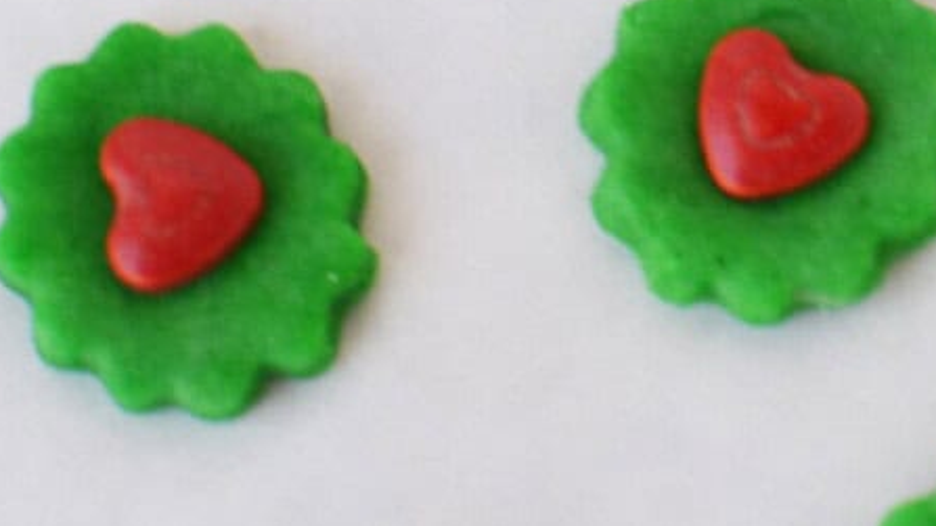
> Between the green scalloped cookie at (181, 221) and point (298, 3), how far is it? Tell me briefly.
Around 2.6 cm.
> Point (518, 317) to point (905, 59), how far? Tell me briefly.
Estimated: 4.3 cm.
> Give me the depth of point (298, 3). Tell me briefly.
Estimated at 49.4 cm.
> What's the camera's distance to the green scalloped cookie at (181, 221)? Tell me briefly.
Approximately 47.8 cm.
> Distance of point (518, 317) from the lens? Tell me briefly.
Looks like 48.1 cm.
